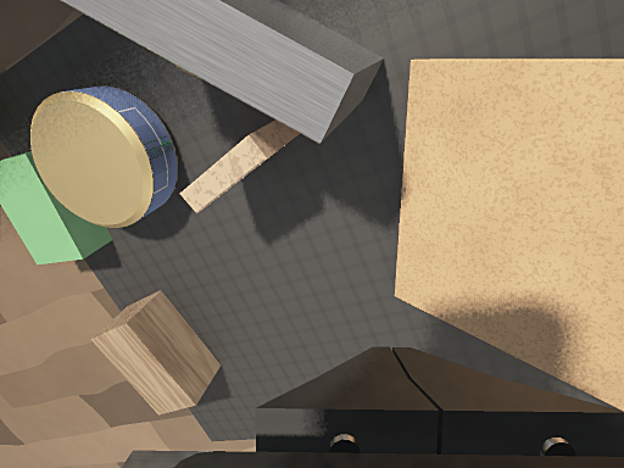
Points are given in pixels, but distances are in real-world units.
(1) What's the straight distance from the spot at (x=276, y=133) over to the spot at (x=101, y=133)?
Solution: ~0.106 m
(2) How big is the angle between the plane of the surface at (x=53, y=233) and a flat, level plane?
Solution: ~0°
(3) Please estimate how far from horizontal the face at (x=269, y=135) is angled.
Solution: ~90°
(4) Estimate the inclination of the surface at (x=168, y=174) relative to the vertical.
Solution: ~0°
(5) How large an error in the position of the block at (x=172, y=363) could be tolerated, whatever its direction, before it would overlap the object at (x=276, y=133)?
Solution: ~0.134 m
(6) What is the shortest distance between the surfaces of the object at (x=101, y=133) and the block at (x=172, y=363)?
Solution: ~0.070 m
